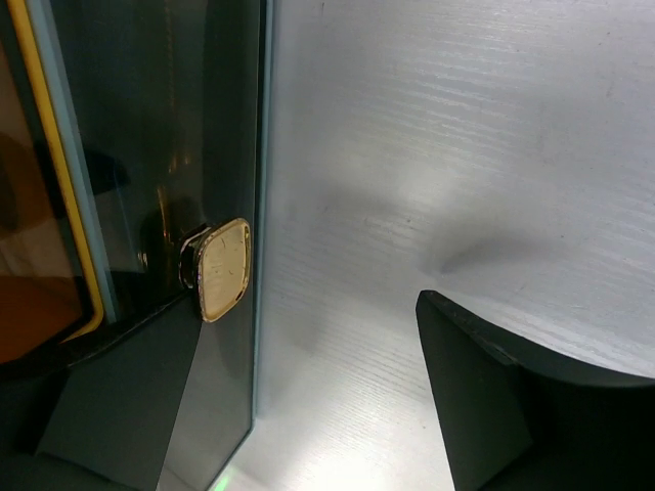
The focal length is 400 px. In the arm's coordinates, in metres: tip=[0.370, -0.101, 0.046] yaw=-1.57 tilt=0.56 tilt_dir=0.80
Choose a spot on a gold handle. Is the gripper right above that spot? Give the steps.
Gold handle: pixel (223, 268)
Where the gripper would land: (338, 261)
Gap right in the picture ≈ -0.025 m
Gap up in the picture ≈ 0.014 m
Picture right, in the arm's axes = (cos(yaw), sin(yaw)) = (cos(-1.57), sin(-1.57)) = (0.001, -1.000)
Picture up, in the arm's axes = (-sin(yaw), cos(yaw)) = (1.000, 0.001)
Move = gap right * picture right + gap up * picture up = -0.025 * (0.001, -1.000) + 0.014 * (1.000, 0.001) = (0.014, 0.025) m
Target = tip + move = (0.370, -0.101) + (0.014, 0.025) = (0.384, -0.076) m
Distance to move = sqrt(0.014^2 + 0.025^2) = 0.029 m
Lined up (within 0.02 m)? 0.029 >= 0.02, so no
